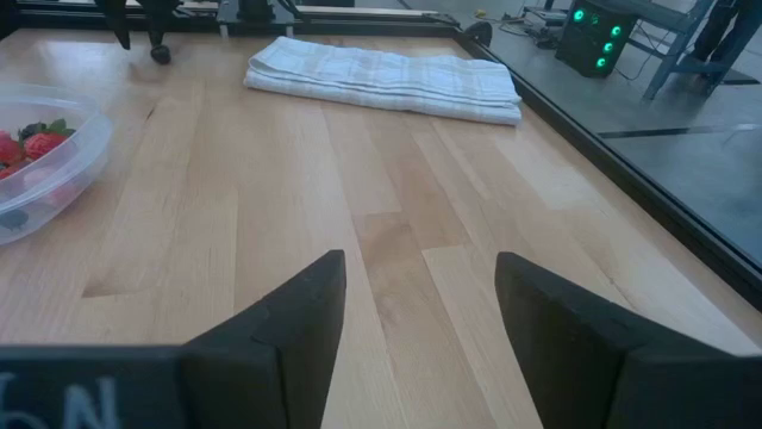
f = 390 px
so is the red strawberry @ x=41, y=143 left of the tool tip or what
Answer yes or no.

Yes.

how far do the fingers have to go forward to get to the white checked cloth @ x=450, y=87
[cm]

About 43.5cm.

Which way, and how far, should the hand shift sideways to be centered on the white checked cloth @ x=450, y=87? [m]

0.083m to the right.

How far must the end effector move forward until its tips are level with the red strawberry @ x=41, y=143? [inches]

About 7.9in.

